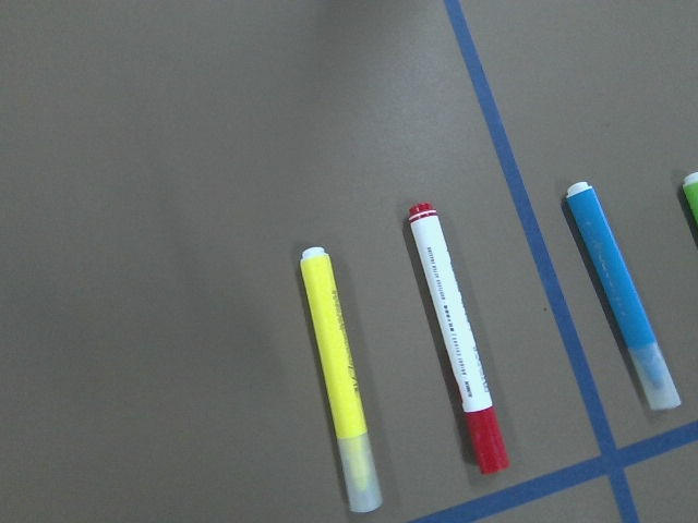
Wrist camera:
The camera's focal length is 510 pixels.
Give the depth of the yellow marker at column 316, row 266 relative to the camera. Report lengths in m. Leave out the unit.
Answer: 0.25
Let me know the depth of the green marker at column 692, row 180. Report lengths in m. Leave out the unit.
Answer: 0.29
